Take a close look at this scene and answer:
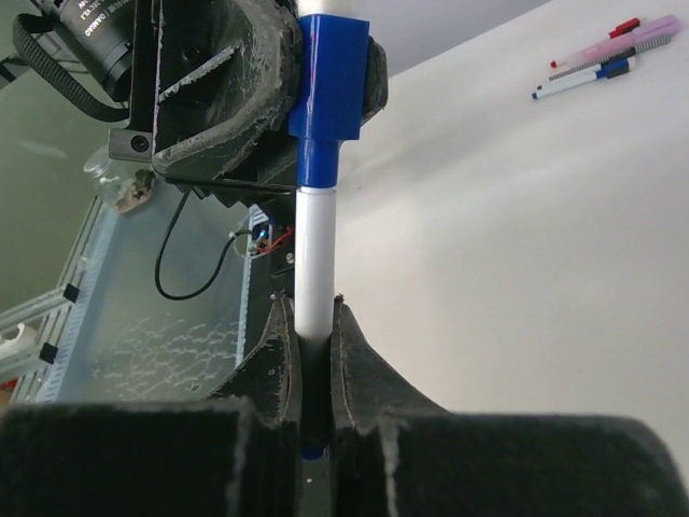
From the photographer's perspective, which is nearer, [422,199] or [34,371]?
[422,199]

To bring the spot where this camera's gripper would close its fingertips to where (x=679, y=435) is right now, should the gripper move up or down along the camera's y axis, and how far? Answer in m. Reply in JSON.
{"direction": "down", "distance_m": 0.108}

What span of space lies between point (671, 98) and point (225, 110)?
1.770 ft

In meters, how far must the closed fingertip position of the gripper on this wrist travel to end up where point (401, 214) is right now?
0.45

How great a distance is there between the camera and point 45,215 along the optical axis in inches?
69.71

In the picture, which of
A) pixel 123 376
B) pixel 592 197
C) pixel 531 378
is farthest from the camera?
pixel 123 376

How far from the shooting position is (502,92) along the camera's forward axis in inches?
24.73

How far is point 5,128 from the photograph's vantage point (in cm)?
159.5

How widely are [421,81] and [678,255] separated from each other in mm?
453

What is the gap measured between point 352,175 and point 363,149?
51 millimetres

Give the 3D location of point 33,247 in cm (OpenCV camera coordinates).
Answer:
(-121.7, -4.4, 175.0)

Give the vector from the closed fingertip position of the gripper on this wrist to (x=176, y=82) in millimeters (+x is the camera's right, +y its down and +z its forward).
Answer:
(-52, -80, 13)

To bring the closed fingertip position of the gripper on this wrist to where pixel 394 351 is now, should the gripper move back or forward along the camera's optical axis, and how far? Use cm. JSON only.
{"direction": "forward", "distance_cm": 32.5}

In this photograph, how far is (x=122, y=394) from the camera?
61.1 centimetres

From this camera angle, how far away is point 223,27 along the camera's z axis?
0.15 metres

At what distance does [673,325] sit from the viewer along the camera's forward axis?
0.38 meters

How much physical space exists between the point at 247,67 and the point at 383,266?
16.71 inches

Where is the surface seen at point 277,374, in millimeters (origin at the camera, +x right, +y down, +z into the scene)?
(-13, 22, 88)

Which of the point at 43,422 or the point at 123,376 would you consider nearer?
the point at 43,422

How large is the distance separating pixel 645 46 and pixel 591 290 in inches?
13.21

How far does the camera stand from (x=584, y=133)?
529mm

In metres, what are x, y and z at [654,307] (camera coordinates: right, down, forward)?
(0.255, 0.040, 0.392)

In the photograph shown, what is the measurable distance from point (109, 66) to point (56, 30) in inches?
1.25

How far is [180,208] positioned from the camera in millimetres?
806

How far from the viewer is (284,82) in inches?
3.82

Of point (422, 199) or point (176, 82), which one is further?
point (422, 199)

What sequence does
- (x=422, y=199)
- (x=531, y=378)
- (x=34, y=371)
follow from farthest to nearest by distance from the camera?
1. (x=34, y=371)
2. (x=422, y=199)
3. (x=531, y=378)
